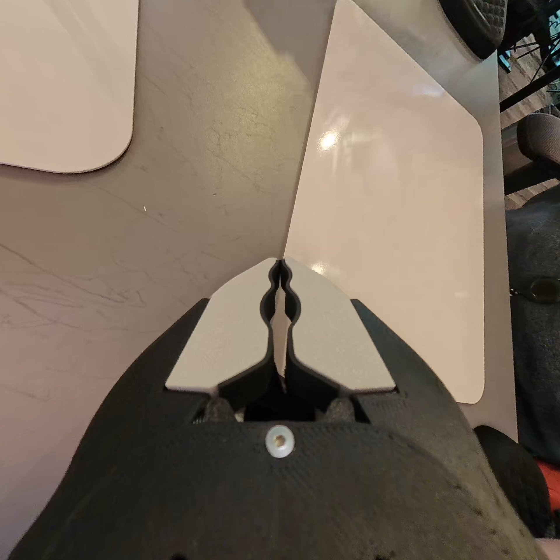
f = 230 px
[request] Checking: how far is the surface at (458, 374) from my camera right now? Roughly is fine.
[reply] 21 centimetres
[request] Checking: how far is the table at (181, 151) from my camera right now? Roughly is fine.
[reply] 13 centimetres
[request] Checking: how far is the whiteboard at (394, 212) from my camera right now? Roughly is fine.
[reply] 20 centimetres
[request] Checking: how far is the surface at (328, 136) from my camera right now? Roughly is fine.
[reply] 18 centimetres
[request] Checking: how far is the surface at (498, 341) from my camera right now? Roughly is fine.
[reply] 25 centimetres
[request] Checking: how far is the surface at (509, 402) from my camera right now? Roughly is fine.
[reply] 24 centimetres
